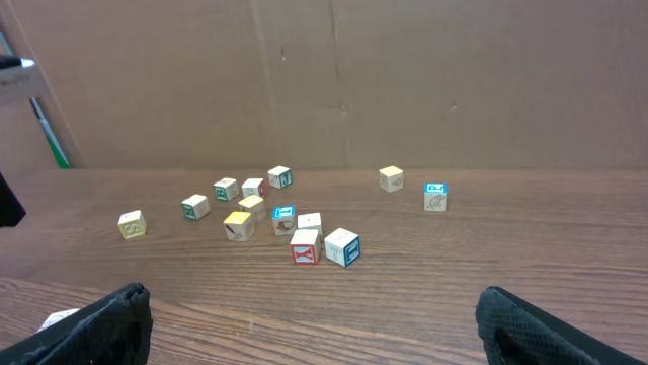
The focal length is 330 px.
Query: Give me the range from the camera to the pale cube at (342, 239).
a. 54.9 inches
b. 29.1 inches
c. 103.7 inches
d. 15.4 inches
Result: d
Query: Work out how far left or right the pale cube at (342, 239) is from the claw.
a. 0.9 inches right
b. 0.9 inches left
Result: a
